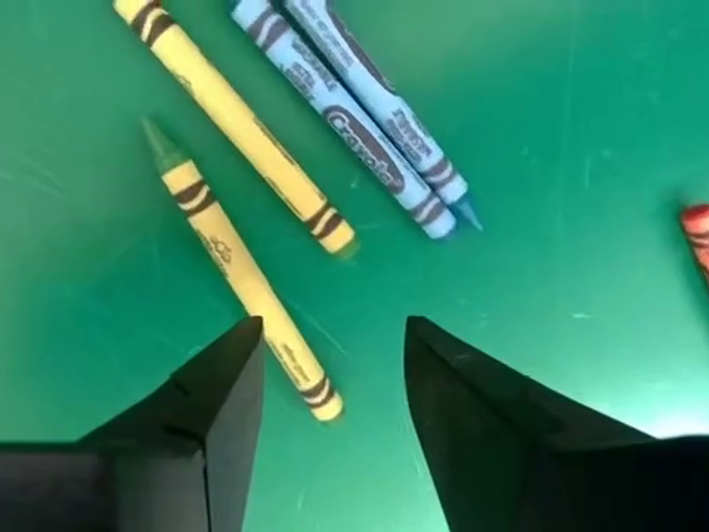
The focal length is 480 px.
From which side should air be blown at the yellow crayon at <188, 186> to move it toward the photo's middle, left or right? left
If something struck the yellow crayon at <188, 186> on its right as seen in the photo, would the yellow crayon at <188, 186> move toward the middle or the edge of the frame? the edge
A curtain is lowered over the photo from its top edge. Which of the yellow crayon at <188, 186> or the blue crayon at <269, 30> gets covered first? the blue crayon
